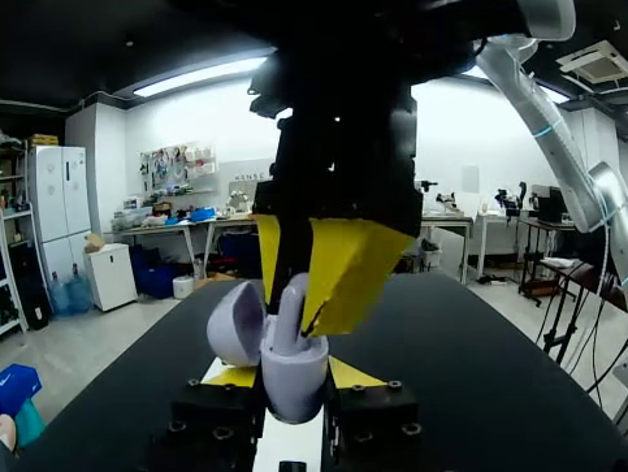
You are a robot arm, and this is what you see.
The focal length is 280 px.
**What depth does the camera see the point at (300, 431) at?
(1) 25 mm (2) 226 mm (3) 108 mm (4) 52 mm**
(2) 226 mm

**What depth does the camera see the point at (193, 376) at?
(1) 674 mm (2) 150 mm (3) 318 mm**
(3) 318 mm

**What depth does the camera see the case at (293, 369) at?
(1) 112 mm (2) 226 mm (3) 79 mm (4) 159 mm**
(3) 79 mm

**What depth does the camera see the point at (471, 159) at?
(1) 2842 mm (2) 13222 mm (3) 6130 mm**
(1) 2842 mm

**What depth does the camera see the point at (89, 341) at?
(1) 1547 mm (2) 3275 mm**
(1) 1547 mm

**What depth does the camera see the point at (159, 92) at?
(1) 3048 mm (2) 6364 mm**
(1) 3048 mm

